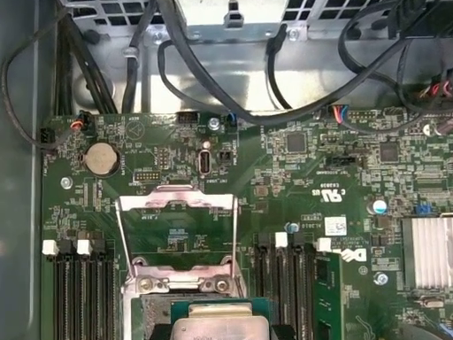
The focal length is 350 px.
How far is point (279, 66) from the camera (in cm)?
23.8
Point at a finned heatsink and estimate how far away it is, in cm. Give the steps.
Position in the image: (444, 248)
Edge pixels: (444, 218), (444, 287)
Size in the image = 287 - 218 = 69 px
Physical size ≈ 4.1 cm
Depth = focal length × physical size / size in the image = 350 × 4.1 / 69 = 20.8 cm
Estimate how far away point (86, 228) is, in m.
0.220
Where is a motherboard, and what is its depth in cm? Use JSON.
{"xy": [333, 219], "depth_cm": 21.7}
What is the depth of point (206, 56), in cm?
24.0
